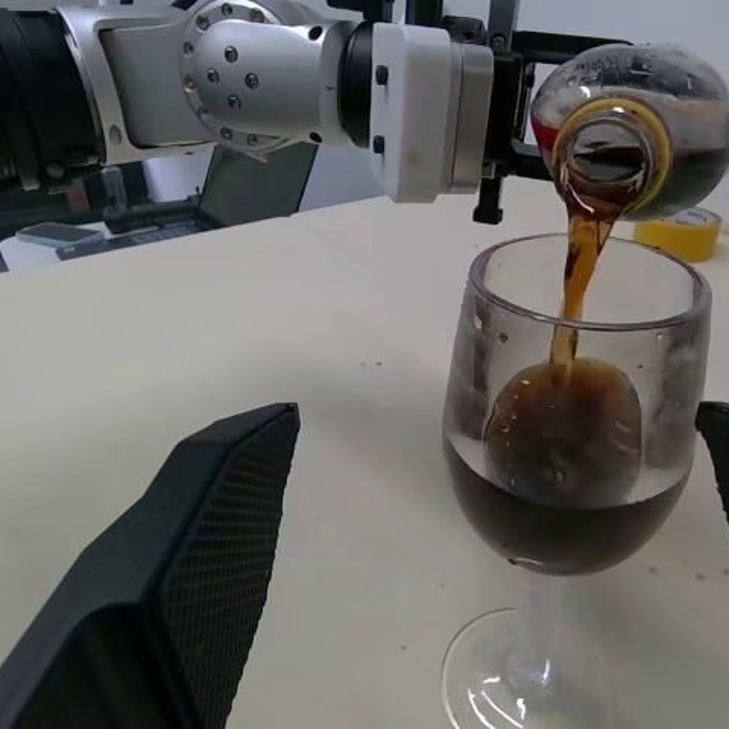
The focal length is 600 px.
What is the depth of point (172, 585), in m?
0.058
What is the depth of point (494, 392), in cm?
15.7
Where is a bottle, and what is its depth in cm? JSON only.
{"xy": [638, 125], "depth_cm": 14.4}
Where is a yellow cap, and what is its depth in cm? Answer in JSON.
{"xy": [685, 234], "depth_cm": 61.9}
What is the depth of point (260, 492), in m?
0.082
